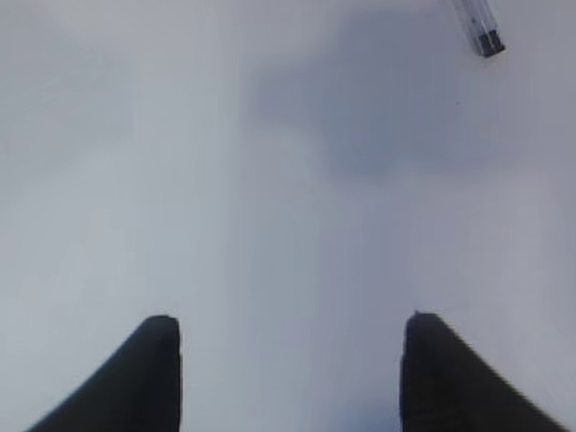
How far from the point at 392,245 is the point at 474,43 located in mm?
83

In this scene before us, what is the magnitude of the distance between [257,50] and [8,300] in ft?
0.425

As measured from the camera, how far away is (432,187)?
10.32 inches

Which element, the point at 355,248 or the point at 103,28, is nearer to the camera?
the point at 103,28

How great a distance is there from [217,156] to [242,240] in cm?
3.3

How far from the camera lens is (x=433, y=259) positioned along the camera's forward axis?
266 millimetres

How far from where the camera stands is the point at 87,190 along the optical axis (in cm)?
24.7

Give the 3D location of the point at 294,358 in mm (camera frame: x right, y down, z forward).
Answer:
(3, 55, 264)

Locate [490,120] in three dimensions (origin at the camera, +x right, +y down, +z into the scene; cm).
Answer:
(7.8, -3.7, 26.2)

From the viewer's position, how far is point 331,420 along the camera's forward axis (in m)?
0.269

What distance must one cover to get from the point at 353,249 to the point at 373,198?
0.069ft

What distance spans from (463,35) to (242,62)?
85 millimetres

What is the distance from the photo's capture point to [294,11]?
0.812 ft

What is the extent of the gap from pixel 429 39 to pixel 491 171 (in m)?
0.056

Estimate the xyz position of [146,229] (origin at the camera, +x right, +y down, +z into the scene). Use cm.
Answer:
(-5.3, 0.5, 25.2)

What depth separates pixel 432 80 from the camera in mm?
257

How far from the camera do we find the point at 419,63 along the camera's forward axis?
25.6cm

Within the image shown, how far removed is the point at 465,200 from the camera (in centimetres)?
26.4

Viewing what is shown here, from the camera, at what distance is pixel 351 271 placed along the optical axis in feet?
0.862
